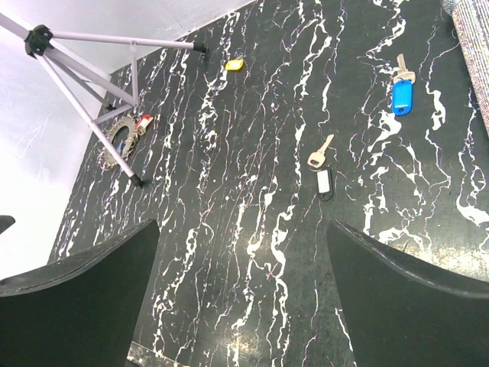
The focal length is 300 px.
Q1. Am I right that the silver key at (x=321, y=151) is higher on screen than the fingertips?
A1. Yes.

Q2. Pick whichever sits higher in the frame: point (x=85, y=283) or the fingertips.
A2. The fingertips.

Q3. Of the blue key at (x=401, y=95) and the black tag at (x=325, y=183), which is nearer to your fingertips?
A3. The black tag.

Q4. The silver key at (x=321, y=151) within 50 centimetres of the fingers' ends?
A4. Yes.

